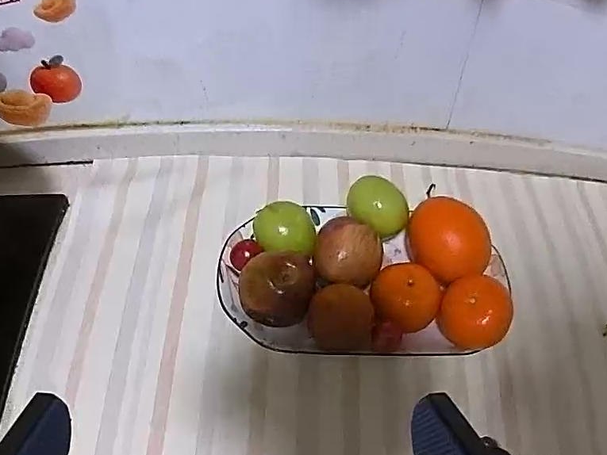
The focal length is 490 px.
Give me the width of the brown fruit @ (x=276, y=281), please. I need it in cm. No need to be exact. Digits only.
6

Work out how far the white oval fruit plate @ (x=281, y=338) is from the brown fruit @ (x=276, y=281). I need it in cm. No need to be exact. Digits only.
5

